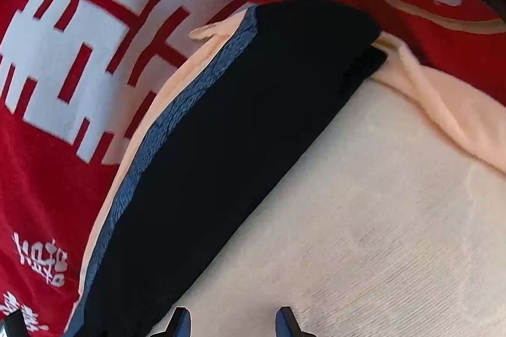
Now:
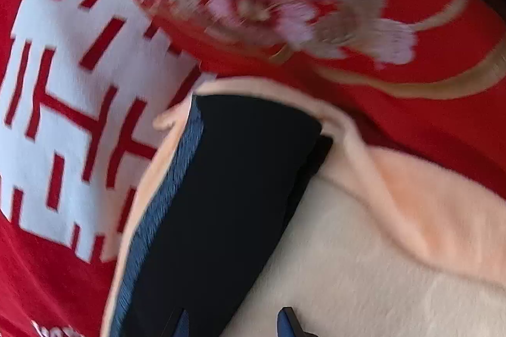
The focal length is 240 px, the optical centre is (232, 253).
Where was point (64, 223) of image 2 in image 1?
[73, 116]
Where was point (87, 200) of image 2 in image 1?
[104, 92]
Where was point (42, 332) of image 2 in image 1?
[22, 247]
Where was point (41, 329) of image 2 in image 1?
[21, 243]
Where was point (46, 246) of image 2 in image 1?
[47, 141]
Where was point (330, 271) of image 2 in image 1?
[380, 153]
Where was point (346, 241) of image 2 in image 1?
[397, 128]
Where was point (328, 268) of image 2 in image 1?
[378, 149]
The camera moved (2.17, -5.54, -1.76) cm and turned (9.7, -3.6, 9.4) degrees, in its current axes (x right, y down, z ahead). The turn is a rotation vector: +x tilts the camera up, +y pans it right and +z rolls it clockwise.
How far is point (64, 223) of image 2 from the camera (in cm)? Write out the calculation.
Match in image 1: (73, 116)
Lens distortion: too large to triangulate
Depth ≈ 25.9 cm
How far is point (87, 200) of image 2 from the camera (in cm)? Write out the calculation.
Match in image 1: (104, 92)
Lens distortion: too large to triangulate
Depth ≈ 25.3 cm
